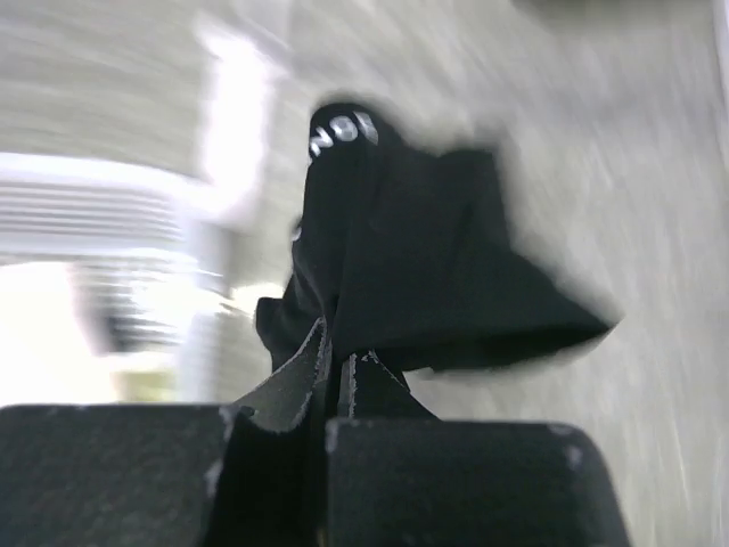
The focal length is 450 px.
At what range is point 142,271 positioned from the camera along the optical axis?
0.412 m

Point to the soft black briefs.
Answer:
(422, 274)

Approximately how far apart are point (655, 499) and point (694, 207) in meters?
0.331

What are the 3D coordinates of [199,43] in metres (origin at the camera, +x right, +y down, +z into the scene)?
(-0.173, -0.247, 0.470)

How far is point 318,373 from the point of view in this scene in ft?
0.315

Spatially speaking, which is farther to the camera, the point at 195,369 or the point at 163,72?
the point at 163,72

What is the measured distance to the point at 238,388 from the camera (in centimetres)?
41.3

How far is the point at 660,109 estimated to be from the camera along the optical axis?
542mm

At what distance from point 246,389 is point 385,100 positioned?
335 mm

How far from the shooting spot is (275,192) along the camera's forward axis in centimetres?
45.2

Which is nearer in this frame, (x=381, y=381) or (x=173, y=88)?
(x=381, y=381)

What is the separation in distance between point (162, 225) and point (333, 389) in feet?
1.118

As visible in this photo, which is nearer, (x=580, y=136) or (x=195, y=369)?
(x=195, y=369)

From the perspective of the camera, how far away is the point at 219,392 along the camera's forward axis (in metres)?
0.409

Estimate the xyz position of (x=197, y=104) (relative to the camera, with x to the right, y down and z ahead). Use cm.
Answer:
(-17.1, -17.8, 45.8)

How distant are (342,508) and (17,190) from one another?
0.409 metres

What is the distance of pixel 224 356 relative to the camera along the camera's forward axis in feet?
1.361

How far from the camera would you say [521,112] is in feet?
1.680
